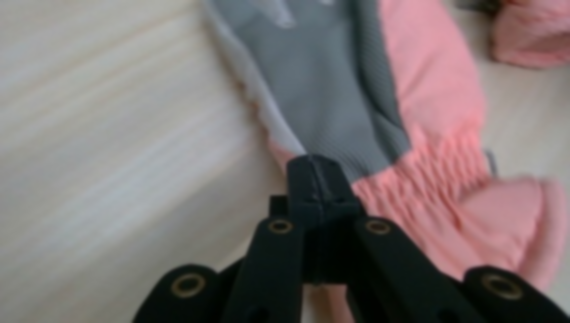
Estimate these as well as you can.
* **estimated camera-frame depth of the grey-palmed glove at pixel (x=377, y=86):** 15.5 cm
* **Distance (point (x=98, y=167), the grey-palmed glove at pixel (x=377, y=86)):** 14.1 cm
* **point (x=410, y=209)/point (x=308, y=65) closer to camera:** Point (x=410, y=209)
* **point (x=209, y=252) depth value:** 12.7 cm
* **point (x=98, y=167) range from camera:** 12.9 cm
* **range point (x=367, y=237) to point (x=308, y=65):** 10.8 cm
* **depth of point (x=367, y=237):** 6.7 cm
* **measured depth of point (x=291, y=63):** 14.8 cm
